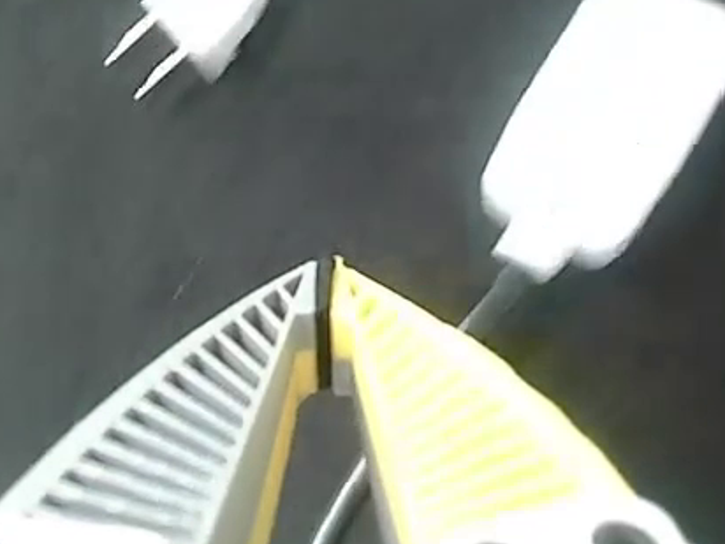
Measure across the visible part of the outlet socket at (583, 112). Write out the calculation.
Physical size ≈ 3.3 cm
Edges: (531, 80), (678, 170)
Size in pixels = √((678 − 531)² + (170 − 80)²) = 172 px
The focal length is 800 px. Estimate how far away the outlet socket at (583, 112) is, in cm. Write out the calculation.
Depth = focal length × physical size / size in pixels = 800 × 3.3 / 172 = 15.3 cm
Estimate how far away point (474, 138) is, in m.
0.175
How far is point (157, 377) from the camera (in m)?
0.099
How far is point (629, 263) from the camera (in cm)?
16.0
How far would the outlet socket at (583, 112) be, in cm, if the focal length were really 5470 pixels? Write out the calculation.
Depth = focal length × physical size / size in pixels = 5470 × 3.3 / 172 = 104.9 cm
